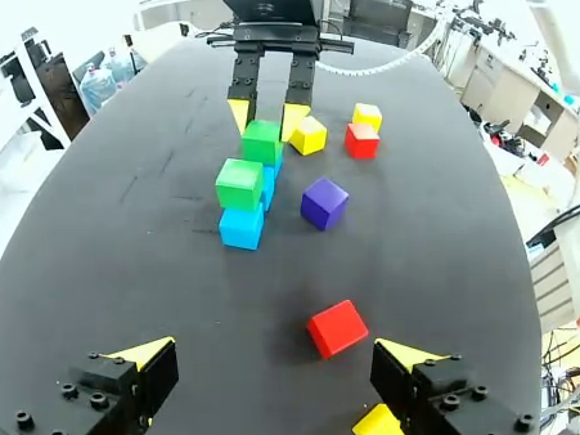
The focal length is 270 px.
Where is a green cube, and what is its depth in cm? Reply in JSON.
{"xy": [239, 183], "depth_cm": 19.8}
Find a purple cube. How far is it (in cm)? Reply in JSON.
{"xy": [326, 198], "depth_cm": 22.8}
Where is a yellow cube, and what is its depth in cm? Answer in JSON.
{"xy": [377, 430], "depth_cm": 13.6}
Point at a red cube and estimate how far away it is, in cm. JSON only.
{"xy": [336, 328], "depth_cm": 17.3}
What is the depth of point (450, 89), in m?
0.438
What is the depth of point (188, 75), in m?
0.423
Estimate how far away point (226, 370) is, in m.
0.185
